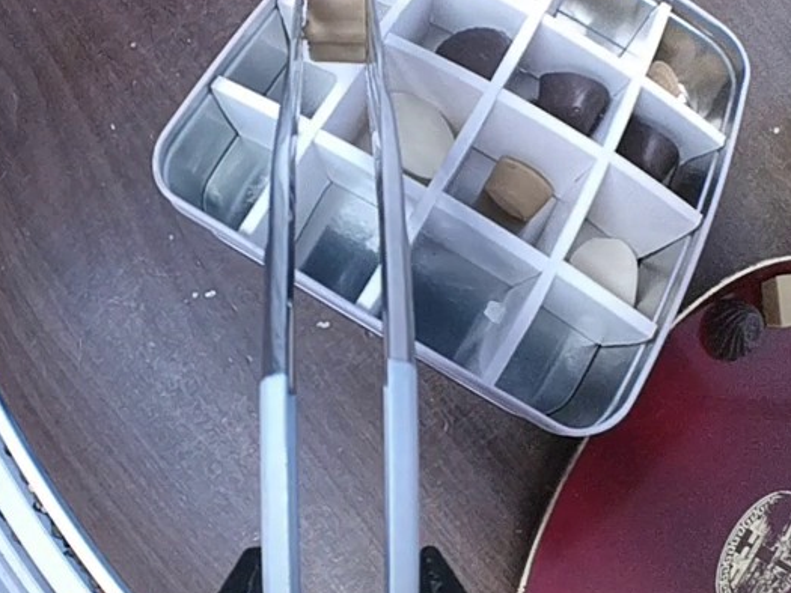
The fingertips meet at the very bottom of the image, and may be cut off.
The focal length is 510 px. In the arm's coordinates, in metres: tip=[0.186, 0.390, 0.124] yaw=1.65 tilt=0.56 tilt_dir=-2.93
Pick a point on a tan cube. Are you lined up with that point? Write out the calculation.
Tan cube: pixel (781, 310)
Spot straight below the gripper: (366, 467)
Offset right in the picture ≈ 0.193 m
Offset up in the picture ≈ 0.055 m
Picture right, in the arm's axes = (cos(yaw), sin(yaw)) = (cos(1.65), sin(1.65)) = (-0.079, 0.997)
Picture up, in the arm's axes = (-sin(yaw), cos(yaw)) = (-0.997, -0.079)
Move = offset right × picture right + offset up × picture up = 0.193 × (-0.079, 0.997) + 0.055 × (-0.997, -0.079) = (-0.070, 0.188) m
Goal = tip + move = (0.186, 0.390) + (-0.070, 0.188) = (0.116, 0.578) m
Length of the move = √((-0.070)² + 0.188²) = 0.201 m
Lined up (within 0.02 m)? 0.201 ≥ 0.02, so no
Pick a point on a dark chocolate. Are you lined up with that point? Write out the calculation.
Dark chocolate: pixel (734, 325)
Spot straight below the gripper: (366, 467)
Offset right in the picture ≈ 0.163 m
Offset up in the picture ≈ 0.050 m
Picture right, in the arm's axes = (cos(yaw), sin(yaw)) = (cos(1.65), sin(1.65)) = (-0.079, 0.997)
Picture up, in the arm's axes = (-sin(yaw), cos(yaw)) = (-0.997, -0.079)
Move = offset right × picture right + offset up × picture up = 0.163 × (-0.079, 0.997) + 0.050 × (-0.997, -0.079) = (-0.063, 0.159) m
Goal = tip + move = (0.186, 0.390) + (-0.063, 0.159) = (0.123, 0.549) m
Length of the move = √((-0.063)² + 0.159²) = 0.171 m
Lined up (within 0.02 m)? 0.171 ≥ 0.02, so no
